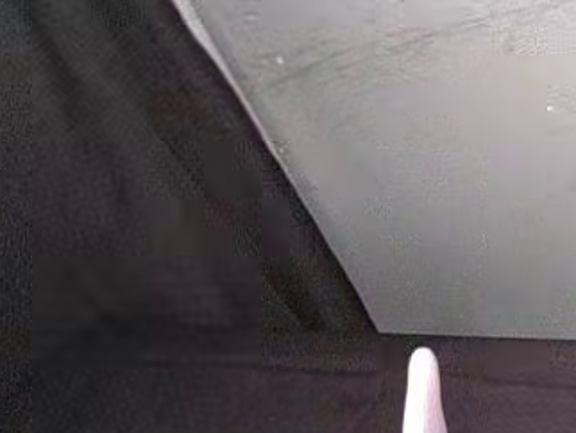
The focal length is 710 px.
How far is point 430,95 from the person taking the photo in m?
0.755

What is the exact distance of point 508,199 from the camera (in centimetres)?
76.6

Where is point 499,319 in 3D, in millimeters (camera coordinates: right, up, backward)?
(275, -134, -887)

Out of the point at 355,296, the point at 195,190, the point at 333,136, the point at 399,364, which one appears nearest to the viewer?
the point at 399,364

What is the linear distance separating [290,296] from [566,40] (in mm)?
532

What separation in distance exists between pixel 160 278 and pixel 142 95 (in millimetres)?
239

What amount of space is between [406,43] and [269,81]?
224 mm

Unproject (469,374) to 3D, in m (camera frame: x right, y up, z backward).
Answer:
(0.118, -0.103, -0.447)

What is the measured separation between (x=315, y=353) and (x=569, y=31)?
1.197 ft

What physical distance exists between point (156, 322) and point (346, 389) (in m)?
0.354

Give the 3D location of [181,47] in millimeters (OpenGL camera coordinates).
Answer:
(-128, 208, -892)

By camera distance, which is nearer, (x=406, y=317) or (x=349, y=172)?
(x=349, y=172)

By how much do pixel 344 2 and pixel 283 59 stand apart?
132 millimetres

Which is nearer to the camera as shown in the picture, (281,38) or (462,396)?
(462,396)

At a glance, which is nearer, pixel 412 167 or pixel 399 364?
pixel 399 364

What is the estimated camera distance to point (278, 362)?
591mm

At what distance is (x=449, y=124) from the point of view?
75.8 centimetres

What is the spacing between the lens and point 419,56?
732 mm

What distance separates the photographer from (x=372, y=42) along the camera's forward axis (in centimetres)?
76.1

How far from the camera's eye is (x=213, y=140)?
928 millimetres

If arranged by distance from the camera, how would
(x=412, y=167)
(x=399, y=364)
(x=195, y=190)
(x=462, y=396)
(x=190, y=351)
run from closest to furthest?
(x=462, y=396) < (x=399, y=364) < (x=190, y=351) < (x=412, y=167) < (x=195, y=190)

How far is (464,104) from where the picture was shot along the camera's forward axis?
732mm

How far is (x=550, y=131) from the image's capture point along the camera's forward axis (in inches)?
26.98
